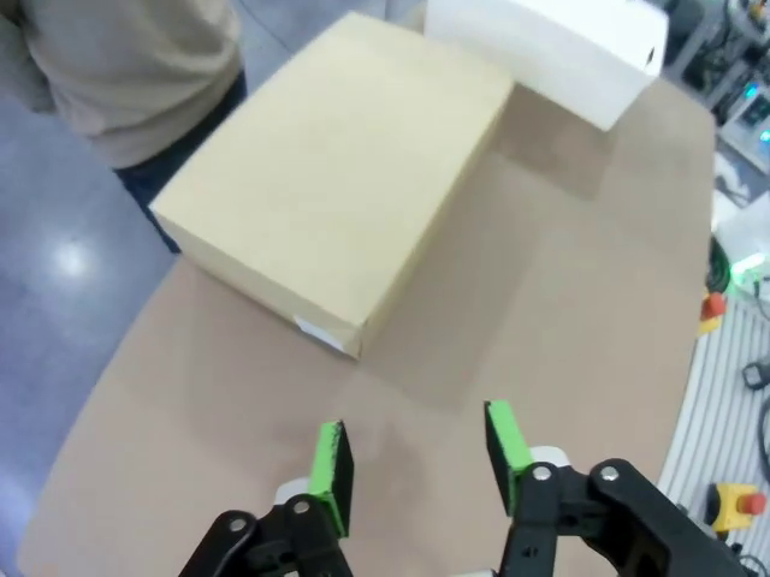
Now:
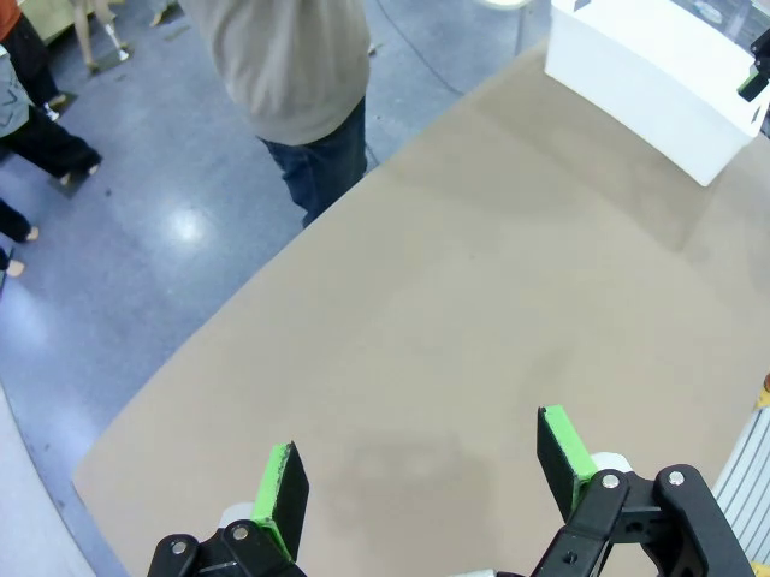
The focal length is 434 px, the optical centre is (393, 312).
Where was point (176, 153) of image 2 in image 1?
[49, 185]
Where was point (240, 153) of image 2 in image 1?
[112, 172]
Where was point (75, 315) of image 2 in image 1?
out of view
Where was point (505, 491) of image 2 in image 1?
[469, 481]
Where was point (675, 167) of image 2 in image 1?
[573, 116]
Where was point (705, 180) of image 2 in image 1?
[606, 125]
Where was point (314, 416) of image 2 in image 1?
[248, 449]
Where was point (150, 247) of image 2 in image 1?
[39, 290]
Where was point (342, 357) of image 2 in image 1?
[262, 378]
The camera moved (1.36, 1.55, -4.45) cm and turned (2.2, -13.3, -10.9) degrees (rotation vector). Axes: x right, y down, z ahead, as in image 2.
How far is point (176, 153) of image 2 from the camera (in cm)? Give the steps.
Same point in image 1: (49, 185)
Lens distortion: too large to triangulate
Depth by eye ≈ 170.7 cm
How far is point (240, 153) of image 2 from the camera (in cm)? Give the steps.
Same point in image 1: (112, 172)
Lens distortion: too large to triangulate
Depth by eye ≈ 167.7 cm
